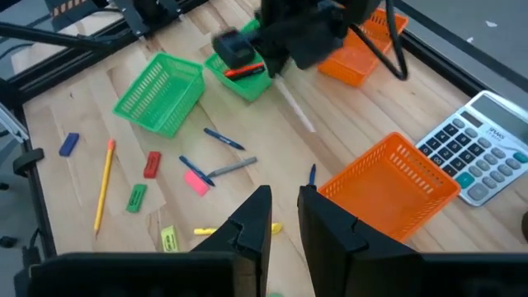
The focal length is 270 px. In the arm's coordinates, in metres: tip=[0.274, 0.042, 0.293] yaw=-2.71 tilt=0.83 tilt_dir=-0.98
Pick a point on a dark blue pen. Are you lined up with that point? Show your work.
Dark blue pen: pixel (226, 140)
Going straight down, the gripper lands at: (307, 257)
Gap right in the picture ≈ -0.128 m
Gap up in the picture ≈ 0.196 m
Picture right, in the arm's axes = (cos(yaw), sin(yaw)) = (cos(-2.71), sin(-2.71)) = (-0.908, -0.418)
Picture up, in the arm's axes = (-sin(yaw), cos(yaw)) = (0.418, -0.908)
Move = gap right × picture right + gap up × picture up = -0.128 × (-0.908, -0.418) + 0.196 × (0.418, -0.908) = (0.198, -0.124) m
New position = tip + move = (0.274, 0.042) + (0.198, -0.124) = (0.472, -0.082) m
Distance to move = √(0.198² + (-0.124)²) = 0.234 m
Lined up (within 0.02 m)? 0.234 ≥ 0.02, so no
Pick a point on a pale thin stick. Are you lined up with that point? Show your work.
Pale thin stick: pixel (283, 89)
Going straight down, the gripper lands at: (307, 257)
Gap right in the picture ≈ -0.023 m
Gap up in the picture ≈ 0.302 m
Picture right, in the arm's axes = (cos(yaw), sin(yaw)) = (cos(-2.71), sin(-2.71)) = (-0.908, -0.418)
Picture up, in the arm's axes = (-sin(yaw), cos(yaw)) = (0.418, -0.908)
Move = gap right × picture right + gap up × picture up = -0.023 × (-0.908, -0.418) + 0.302 × (0.418, -0.908) = (0.147, -0.265) m
New position = tip + move = (0.274, 0.042) + (0.147, -0.265) = (0.421, -0.223) m
Distance to move = √(0.147² + (-0.265)²) = 0.303 m
Lined up (within 0.02 m)? 0.303 ≥ 0.02, so no
